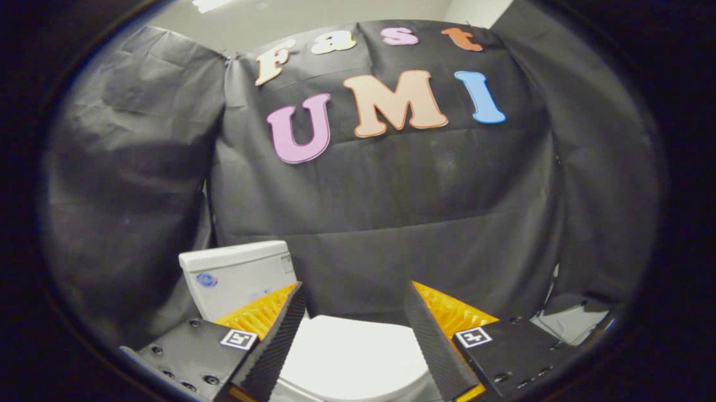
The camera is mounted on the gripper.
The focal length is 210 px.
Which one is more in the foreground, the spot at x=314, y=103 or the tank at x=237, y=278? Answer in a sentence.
Between the spot at x=314, y=103 and the tank at x=237, y=278, the one that comes first in depth is the tank at x=237, y=278.
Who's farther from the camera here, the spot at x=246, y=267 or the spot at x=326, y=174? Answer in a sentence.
Between the spot at x=246, y=267 and the spot at x=326, y=174, the more distant from the lens is the spot at x=326, y=174.
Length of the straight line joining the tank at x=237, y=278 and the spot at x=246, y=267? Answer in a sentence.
Measured point to point, the tank at x=237, y=278 and the spot at x=246, y=267 are 51 millimeters apart.
